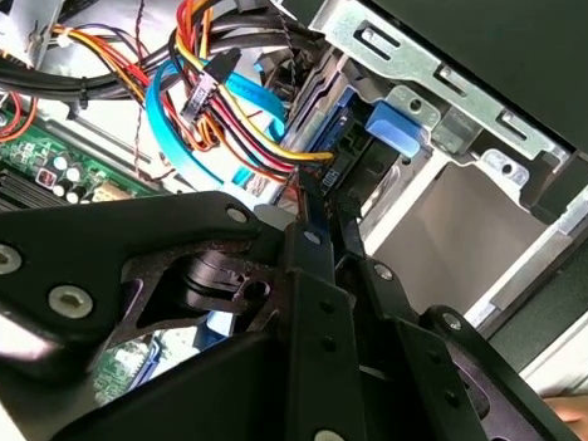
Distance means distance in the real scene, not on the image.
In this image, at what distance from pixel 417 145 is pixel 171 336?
0.882 ft

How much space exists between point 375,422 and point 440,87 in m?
0.093

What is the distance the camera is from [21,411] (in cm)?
6.3

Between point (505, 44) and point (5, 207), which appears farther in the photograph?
point (5, 207)

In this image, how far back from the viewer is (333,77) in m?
0.195

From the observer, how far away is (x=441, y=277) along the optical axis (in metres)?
0.239

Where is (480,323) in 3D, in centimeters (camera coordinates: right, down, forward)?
(6.3, 3.5, 16.9)

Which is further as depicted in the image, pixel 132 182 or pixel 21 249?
pixel 132 182

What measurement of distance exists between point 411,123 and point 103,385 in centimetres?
33.4

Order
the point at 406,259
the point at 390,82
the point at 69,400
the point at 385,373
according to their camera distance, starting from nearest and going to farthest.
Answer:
the point at 69,400
the point at 385,373
the point at 390,82
the point at 406,259

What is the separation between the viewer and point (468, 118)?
0.158m

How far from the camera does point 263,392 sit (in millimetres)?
77

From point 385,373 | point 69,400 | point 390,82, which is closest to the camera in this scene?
point 69,400

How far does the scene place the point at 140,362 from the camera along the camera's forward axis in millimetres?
371

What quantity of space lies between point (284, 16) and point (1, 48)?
138 mm

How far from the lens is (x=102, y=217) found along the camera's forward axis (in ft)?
0.286

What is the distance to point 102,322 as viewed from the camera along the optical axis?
0.068 metres

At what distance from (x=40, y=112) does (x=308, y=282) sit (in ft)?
0.885

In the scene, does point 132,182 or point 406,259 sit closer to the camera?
point 406,259

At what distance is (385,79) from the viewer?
0.495ft

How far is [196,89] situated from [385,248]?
20.9cm

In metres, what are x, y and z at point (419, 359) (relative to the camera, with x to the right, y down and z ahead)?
(0.023, 0.026, 0.091)

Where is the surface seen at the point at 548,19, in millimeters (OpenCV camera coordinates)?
(63, -50, 126)
